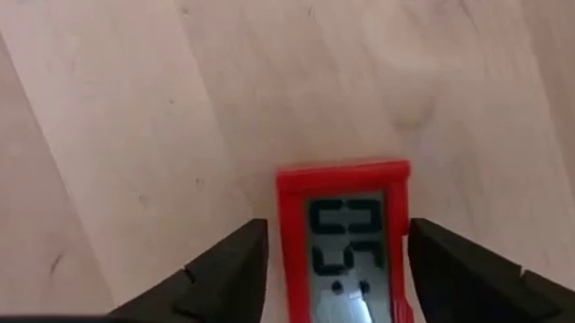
What offset, measured in the gripper's frame, separates the fingertips from the red timer at (342, 201) in mm? Digits only. Use signs: + is right and down and forward. Answer: 1, -8, 4
Say the depth of the grey digit display at (348, 243). I need it in mm. Digits only. Answer: 111
For alignment with the grey digit display at (348, 243), what lateral step should the arm take in mm? Digits only. Positive means right. Answer: 3
